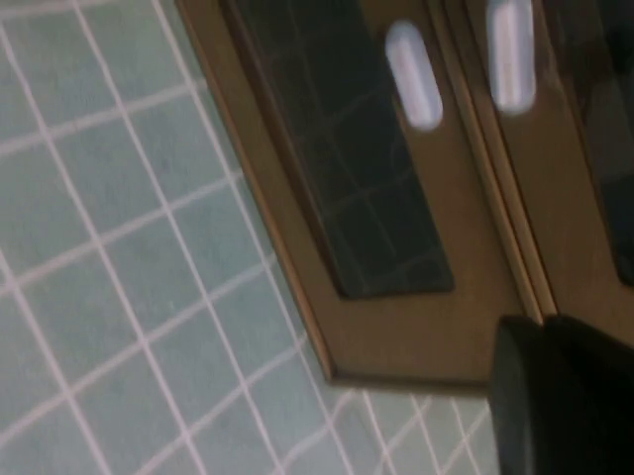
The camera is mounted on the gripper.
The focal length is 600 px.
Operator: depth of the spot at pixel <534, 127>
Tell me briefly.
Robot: Depth: 22.1 cm.
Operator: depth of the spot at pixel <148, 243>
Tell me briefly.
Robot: Depth: 30.2 cm.
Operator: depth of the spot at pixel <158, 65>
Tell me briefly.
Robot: Depth: 31.7 cm.
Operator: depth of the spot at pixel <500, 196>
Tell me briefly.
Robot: Depth: 24.0 cm.
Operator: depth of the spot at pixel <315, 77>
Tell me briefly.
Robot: Depth: 28.2 cm.
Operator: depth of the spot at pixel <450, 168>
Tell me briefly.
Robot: Depth: 25.0 cm.
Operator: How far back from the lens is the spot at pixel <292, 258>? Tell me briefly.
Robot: 34.7 cm or so.
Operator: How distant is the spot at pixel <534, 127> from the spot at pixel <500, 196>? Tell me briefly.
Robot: ~3.1 cm
